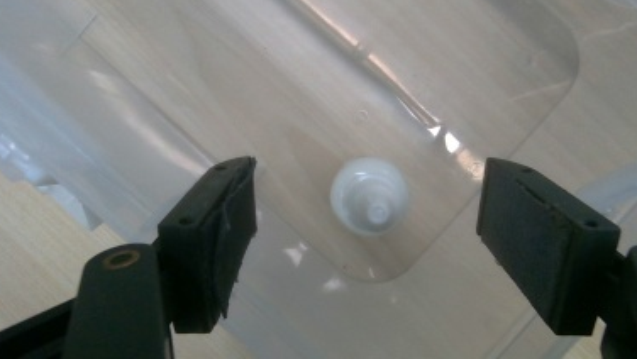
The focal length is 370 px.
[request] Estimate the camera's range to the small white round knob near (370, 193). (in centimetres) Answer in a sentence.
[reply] In this image, the depth of the small white round knob near (370, 193) is roughly 19.6 centimetres.
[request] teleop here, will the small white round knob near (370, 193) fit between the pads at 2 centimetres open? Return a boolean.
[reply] false
